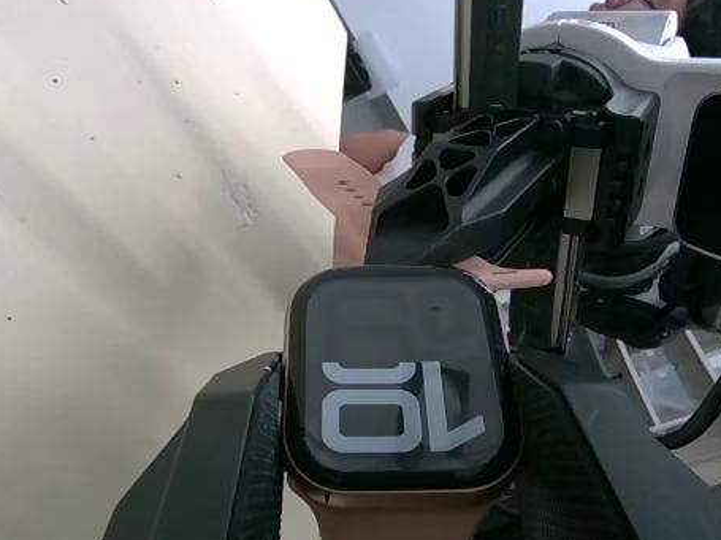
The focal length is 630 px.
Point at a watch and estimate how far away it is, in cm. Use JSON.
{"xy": [401, 426], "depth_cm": 8.6}
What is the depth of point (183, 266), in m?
0.188
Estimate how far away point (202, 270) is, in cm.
19.5
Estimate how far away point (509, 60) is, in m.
0.161
